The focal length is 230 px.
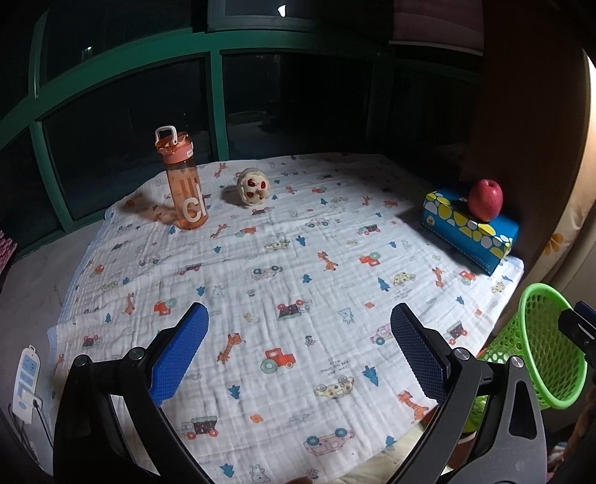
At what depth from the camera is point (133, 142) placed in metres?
0.50

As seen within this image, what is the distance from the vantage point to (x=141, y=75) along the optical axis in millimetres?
389

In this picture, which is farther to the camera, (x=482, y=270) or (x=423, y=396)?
(x=482, y=270)

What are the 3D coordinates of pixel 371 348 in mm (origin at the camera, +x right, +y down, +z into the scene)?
(97, 147, 276)

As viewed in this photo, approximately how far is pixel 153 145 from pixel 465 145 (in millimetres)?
971

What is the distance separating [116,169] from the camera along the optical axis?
0.51 meters

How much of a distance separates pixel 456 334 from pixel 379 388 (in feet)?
0.51

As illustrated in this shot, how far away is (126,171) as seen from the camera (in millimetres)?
535

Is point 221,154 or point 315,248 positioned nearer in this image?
point 315,248

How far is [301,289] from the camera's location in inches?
14.20

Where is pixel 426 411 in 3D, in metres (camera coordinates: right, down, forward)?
(0.156, 0.211, 0.191)

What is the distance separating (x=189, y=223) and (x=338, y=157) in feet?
1.89

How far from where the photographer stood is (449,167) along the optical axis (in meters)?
0.64

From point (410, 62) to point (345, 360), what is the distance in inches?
36.62

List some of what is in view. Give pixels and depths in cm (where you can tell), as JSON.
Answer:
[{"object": "power strip", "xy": [26, 384]}, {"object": "blue spotted box", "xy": [466, 231], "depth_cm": 37.9}, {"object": "printed cloth", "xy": [298, 268], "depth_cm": 39.8}, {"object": "green mesh basket", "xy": [548, 346]}, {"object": "red apple", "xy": [485, 200], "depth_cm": 33.3}, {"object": "orange water bottle", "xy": [184, 186]}]

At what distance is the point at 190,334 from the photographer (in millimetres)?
90

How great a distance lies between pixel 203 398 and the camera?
0.710ft
